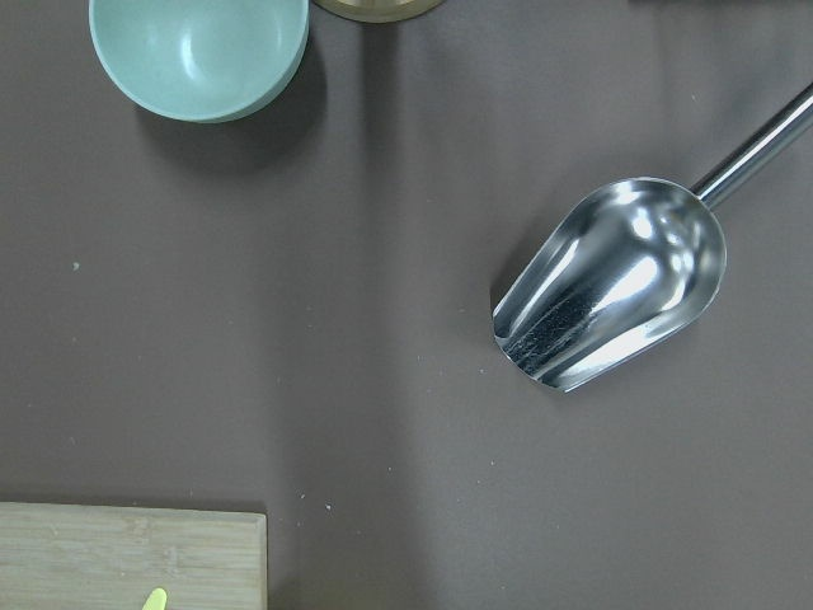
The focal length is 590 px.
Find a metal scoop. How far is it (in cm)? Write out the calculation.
Location: (630, 267)
Opposite edges: (635, 178), (706, 307)
Span in pixels = sqrt((706 - 635)**2 + (307 - 178)**2) = 147 px
Actual span ~ 8.6 cm
Depth = focal length * actual span / span in pixels = 590 * 8.6 / 147 = 34.5 cm
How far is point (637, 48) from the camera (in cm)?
37.7
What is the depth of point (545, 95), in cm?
38.2
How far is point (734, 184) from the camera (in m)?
0.333
